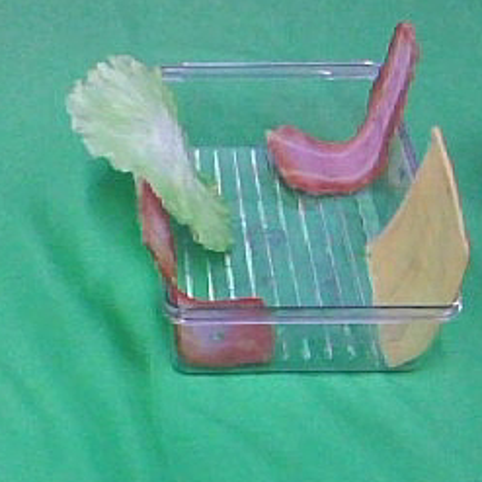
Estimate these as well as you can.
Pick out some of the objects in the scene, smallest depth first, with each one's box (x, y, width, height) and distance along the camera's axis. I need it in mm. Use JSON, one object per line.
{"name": "red bacon strip", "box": [137, 180, 138, 189], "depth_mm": 439}
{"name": "yellow cheese slice", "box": [369, 127, 101, 240], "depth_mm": 461}
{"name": "green lettuce leaf", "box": [66, 55, 166, 197], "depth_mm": 489}
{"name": "clear plastic basket", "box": [162, 62, 299, 311], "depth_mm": 495}
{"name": "red bacon strip", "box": [267, 21, 153, 174], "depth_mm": 544}

